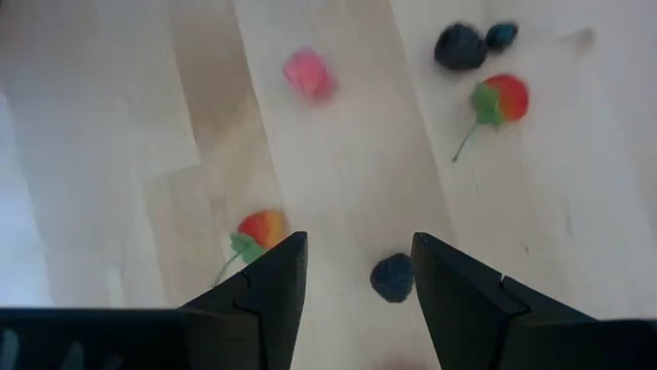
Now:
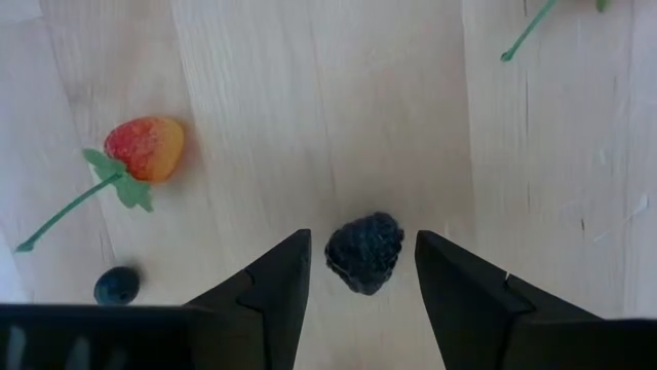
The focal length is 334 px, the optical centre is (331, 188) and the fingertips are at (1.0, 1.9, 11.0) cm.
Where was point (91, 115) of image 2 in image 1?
[225, 213]
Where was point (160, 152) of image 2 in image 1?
[271, 229]
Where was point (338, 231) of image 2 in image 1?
[376, 266]
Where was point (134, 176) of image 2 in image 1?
[259, 244]
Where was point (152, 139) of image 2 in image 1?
[266, 222]
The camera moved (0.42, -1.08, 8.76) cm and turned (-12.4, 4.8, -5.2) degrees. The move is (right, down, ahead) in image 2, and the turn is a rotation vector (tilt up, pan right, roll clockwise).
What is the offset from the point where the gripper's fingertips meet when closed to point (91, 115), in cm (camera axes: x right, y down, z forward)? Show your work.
Match in image 1: (225, 213)
Lens distortion: small
With the camera's turn undone = (225, 213) rotated by (12.4, -4.8, 5.2) degrees = (193, 129)
Parallax in x = 193 - 91 = 102 px
Pixels from centre = 193 - 331 = -138 px
Depth = (focal length * move right - pixels from centre * move ahead) / parallax = (334 * 0.42 - (-138) * 8.76) / 102 = (140.28 - (-1208.88)) / 102 = 1349.16 / 102 = 13.2 cm
Right of the camera = (x - centre x) * depth / focal length = (91 - 331) * 13.2 / 334 = -9.5 cm
Down from the camera = (y - centre y) * depth / focal length = (115 - 188) * 13.2 / 334 = -2.9 cm
From the fingertips = (right, down, depth) - fingertips = (-9.5, -2.9, 13.2) - (1.0, 1.9, 11.0) = (-10.5, -4.8, 2.2) cm
Would closing now pinch that exact spot? no
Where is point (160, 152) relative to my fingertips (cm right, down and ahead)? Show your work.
Match in image 1: (271, 229)
Lens distortion: small
With the camera's turn undone = (271, 229) rotated by (12.4, -4.8, 5.2) degrees = (241, 150)
Parallax in x = 241 - 160 = 81 px
Pixels from centre = 241 - 331 = -90 px
Depth = (focal length * move right - pixels from centre * move ahead) / parallax = (334 * 0.42 - (-90) * 8.76) / 81 = (140.28 - (-788.4)) / 81 = 928.68 / 81 = 11.5 cm
Right of the camera = (x - centre x) * depth / focal length = (160 - 331) * 11.5 / 334 = -5.9 cm
Down from the camera = (y - centre y) * depth / focal length = (152 - 188) * 11.5 / 334 = -1.2 cm
From the fingertips = (right, down, depth) - fingertips = (-5.9, -1.2, 11.5) - (1.0, 1.9, 11.0) = (-6.9, -3.1, 0.5) cm
Would closing now pinch that exact spot? no
